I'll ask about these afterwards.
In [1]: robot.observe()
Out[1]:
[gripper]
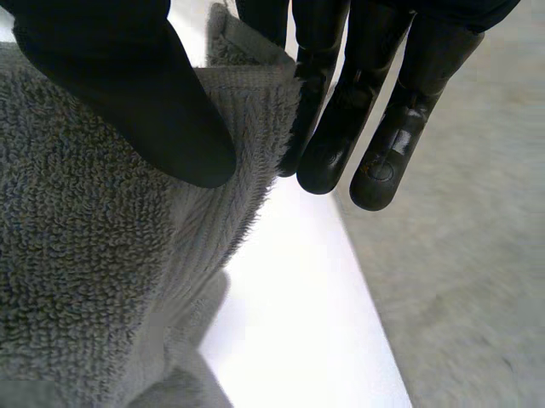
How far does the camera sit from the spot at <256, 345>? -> 13.6 inches
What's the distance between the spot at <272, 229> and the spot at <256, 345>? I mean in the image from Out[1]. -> 7.2 inches
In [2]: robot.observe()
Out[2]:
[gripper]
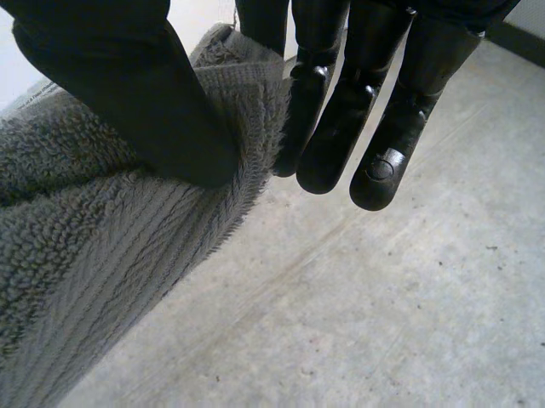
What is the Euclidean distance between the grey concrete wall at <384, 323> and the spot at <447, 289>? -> 6.5 inches
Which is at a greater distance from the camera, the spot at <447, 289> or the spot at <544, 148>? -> The spot at <544, 148>
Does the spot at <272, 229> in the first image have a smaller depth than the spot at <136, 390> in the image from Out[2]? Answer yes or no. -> Yes
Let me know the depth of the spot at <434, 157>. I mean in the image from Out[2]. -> 35.8 inches
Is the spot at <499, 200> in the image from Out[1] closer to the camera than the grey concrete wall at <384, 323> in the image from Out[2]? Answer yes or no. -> Yes
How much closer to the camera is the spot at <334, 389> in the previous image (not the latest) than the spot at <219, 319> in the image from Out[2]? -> 11.9 inches
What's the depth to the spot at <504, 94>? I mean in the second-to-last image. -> 24.8 inches
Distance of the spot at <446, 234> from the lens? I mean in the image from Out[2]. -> 31.3 inches
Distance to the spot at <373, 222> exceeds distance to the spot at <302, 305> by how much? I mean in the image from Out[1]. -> 10.7 inches
